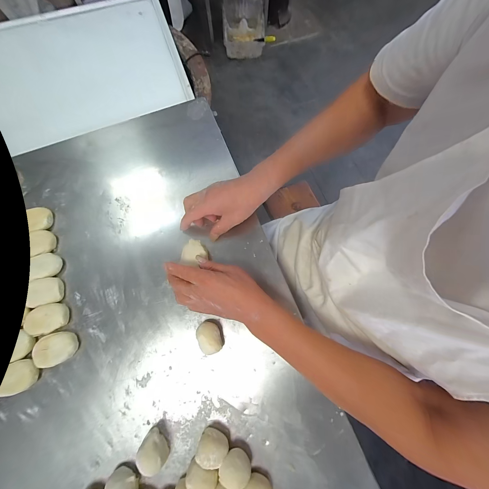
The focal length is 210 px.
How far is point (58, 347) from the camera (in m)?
0.33
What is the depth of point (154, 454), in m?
0.28
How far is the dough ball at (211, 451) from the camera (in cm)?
30.2
